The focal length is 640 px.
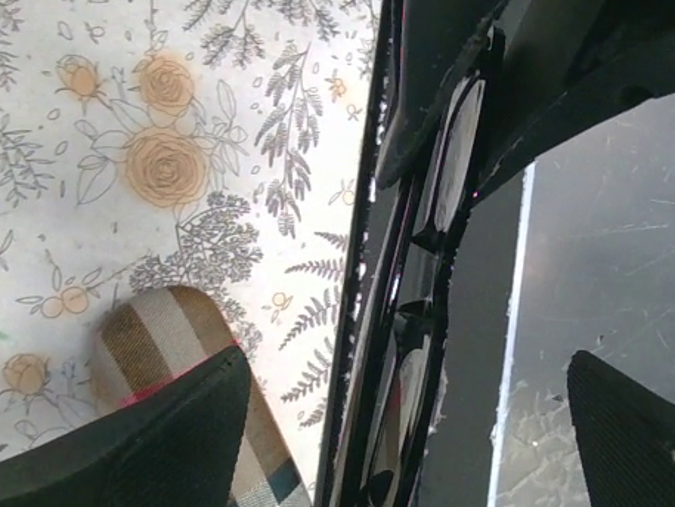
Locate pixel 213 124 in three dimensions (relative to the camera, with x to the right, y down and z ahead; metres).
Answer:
(-0.063, -0.067, 0.347)

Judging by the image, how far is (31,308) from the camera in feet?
1.014

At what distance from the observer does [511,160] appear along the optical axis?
0.519 ft

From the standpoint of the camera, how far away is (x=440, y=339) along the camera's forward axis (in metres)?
0.161

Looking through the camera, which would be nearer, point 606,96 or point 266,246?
point 606,96

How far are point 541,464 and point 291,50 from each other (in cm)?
33.0

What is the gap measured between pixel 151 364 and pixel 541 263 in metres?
0.280

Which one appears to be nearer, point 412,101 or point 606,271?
point 412,101

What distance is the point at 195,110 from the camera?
1.126ft

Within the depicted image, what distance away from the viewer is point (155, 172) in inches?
13.17

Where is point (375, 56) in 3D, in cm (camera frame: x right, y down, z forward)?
(2.4, -11.7, 38.4)

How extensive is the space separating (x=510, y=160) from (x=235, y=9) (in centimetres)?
24.2

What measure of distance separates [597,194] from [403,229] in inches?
14.10

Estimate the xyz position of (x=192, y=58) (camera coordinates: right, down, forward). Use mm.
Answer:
(-73, -100, 343)

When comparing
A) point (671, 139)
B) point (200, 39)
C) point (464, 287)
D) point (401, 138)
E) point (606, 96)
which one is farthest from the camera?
point (671, 139)

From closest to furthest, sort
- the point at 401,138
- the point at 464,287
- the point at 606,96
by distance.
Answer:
the point at 606,96 < the point at 401,138 < the point at 464,287

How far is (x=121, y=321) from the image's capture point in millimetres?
297

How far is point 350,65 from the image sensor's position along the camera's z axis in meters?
0.383

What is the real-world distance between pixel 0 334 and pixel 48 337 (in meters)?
0.019

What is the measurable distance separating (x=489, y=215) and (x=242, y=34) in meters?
0.192

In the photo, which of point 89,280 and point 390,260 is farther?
point 89,280

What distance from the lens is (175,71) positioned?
1.112 feet

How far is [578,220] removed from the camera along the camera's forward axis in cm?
46.5
